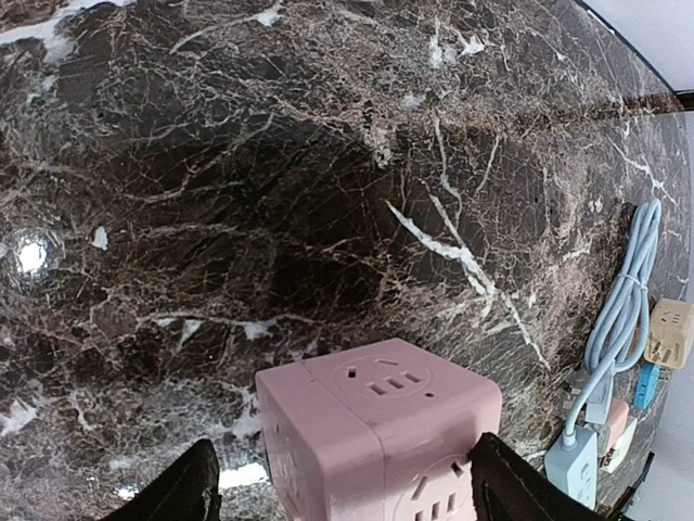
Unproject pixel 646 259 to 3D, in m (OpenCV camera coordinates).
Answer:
(0.275, -0.002, 0.252)

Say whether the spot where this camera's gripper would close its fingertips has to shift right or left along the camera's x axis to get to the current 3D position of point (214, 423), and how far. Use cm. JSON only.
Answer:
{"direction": "left", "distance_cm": 4.7}

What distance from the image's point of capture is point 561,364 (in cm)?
22.2

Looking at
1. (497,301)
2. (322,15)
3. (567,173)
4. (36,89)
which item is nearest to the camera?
(36,89)

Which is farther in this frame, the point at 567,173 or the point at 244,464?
the point at 567,173

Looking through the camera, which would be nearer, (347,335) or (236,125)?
(236,125)

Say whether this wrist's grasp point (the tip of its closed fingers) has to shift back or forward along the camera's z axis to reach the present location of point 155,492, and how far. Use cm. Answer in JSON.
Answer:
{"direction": "back", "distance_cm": 3.0}

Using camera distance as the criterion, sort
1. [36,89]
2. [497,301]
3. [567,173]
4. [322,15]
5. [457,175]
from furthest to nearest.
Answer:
[567,173]
[497,301]
[457,175]
[322,15]
[36,89]

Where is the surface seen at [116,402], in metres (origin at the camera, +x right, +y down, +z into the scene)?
(-0.075, 0.047, 0.104)

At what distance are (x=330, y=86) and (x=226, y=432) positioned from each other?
13.3 cm

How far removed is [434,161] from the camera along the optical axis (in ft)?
0.495

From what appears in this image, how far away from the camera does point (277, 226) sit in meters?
0.124

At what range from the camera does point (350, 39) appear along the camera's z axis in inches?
5.03

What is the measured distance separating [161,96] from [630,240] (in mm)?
339

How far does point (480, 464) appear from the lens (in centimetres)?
8.5

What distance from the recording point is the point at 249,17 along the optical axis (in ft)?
0.360

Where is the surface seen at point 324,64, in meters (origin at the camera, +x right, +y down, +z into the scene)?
(-0.005, -0.073, 0.124)

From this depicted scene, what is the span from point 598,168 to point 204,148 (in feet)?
0.867

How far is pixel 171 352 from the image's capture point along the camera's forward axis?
112 millimetres

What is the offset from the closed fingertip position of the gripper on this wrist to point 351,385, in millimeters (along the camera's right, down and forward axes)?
(2, -17, 15)

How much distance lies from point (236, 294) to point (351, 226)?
48 mm

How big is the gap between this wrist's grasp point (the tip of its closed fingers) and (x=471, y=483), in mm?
42

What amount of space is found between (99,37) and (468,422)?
6.43 inches

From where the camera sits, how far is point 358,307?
0.142 metres

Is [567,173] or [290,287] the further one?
[567,173]

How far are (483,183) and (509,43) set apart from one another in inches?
3.51

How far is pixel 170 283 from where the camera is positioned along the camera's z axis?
0.361 ft
